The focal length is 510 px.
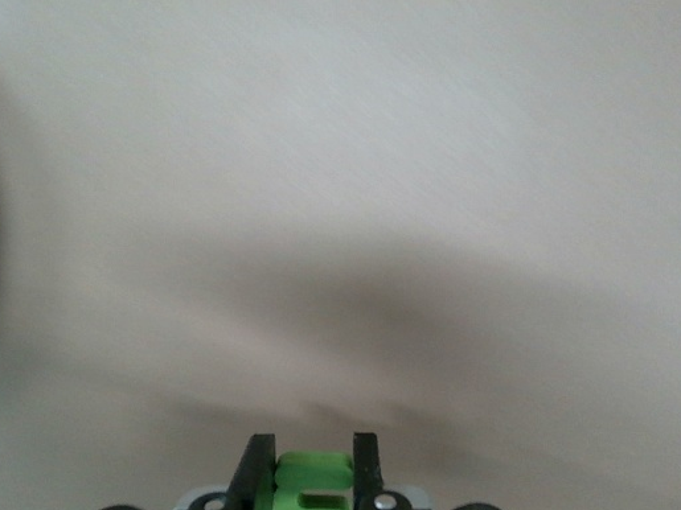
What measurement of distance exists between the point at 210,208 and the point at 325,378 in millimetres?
84

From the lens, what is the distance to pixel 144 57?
0.201 meters

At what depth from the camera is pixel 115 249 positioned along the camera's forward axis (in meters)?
0.212

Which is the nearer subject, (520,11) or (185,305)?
(520,11)

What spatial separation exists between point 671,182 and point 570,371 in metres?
0.082

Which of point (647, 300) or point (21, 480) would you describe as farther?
point (21, 480)

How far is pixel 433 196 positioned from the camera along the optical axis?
0.199m

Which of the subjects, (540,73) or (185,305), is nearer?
(540,73)

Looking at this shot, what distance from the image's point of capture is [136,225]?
21.0 centimetres

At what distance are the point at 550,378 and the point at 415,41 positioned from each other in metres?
0.142

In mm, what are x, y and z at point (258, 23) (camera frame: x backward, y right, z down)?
(-196, -31, -88)

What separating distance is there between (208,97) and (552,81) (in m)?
0.131

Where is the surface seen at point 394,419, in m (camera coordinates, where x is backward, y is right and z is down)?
(-0.212, 0.023, 0.069)

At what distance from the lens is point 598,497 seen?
210 mm

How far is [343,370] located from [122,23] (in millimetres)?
163

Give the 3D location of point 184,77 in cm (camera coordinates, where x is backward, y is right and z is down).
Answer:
(-20.1, -6.1, -6.9)

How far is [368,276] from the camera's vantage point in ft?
0.674

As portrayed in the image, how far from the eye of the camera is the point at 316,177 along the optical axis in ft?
0.663

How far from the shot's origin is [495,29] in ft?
0.623

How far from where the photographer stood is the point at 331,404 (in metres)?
0.213

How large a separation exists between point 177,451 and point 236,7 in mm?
184
